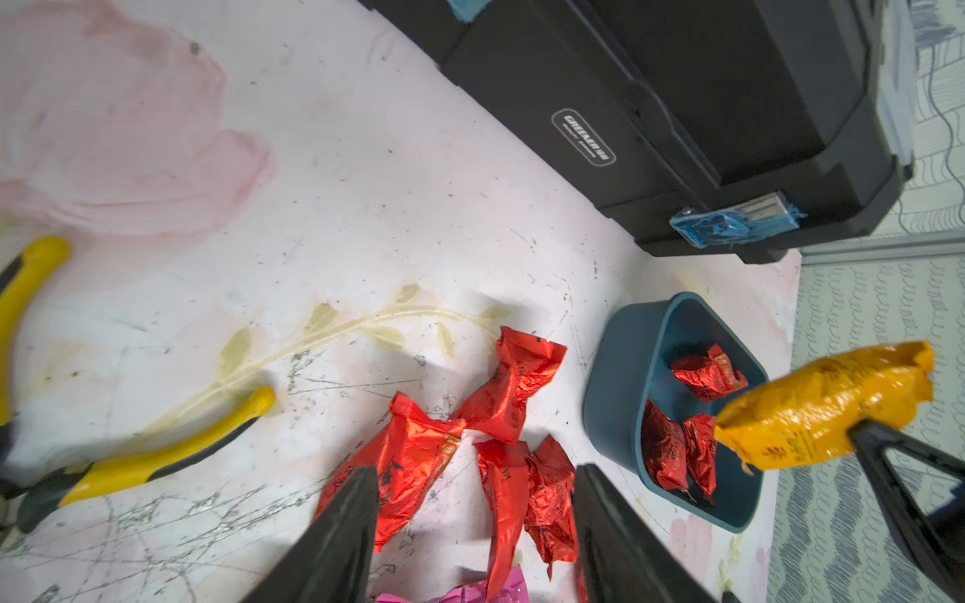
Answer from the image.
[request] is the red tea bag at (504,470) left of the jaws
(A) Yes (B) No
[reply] (B) No
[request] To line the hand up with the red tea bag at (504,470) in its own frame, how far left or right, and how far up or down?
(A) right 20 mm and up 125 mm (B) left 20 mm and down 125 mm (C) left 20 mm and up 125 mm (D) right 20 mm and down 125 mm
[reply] (D) right 20 mm and down 125 mm
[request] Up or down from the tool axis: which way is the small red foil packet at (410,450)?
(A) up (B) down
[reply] (B) down
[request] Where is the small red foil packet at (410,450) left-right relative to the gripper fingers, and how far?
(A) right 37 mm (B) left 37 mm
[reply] (B) left 37 mm
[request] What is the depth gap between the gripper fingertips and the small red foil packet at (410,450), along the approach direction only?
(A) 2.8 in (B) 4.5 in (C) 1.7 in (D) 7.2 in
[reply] (A) 2.8 in
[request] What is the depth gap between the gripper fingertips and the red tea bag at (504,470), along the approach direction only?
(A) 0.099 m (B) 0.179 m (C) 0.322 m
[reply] (A) 0.099 m
